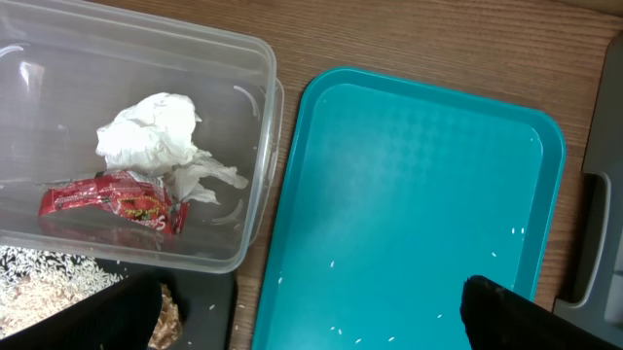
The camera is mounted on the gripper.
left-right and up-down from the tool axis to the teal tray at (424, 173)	0.13 m to the right, then 0.08 m down
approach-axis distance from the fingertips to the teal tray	0.25 m
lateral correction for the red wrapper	0.17 m to the left
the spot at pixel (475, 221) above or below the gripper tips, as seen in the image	above
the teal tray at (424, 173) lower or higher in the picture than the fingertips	higher
